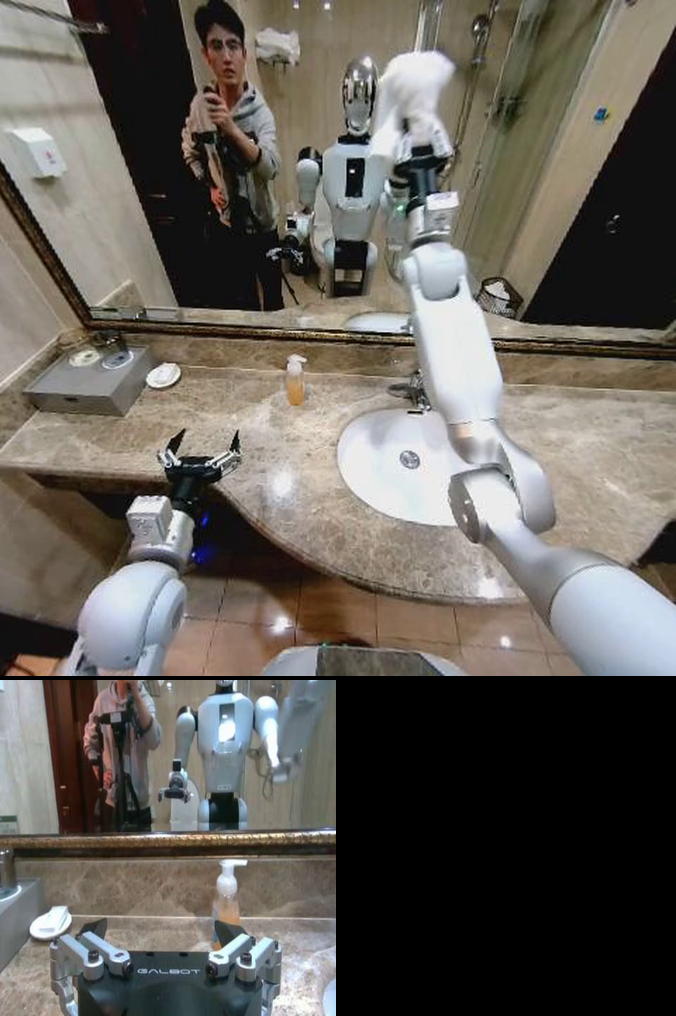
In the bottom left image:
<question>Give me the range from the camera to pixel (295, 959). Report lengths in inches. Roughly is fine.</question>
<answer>17 in</answer>
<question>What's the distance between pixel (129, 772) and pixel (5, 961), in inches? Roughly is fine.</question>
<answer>41 in</answer>
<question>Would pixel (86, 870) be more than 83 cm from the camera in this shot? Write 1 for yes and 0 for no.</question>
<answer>0</answer>
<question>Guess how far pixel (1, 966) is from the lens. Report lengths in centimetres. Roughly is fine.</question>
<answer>39 cm</answer>
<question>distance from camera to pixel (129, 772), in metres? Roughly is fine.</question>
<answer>1.32 m</answer>
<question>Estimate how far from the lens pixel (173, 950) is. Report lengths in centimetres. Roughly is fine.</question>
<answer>44 cm</answer>
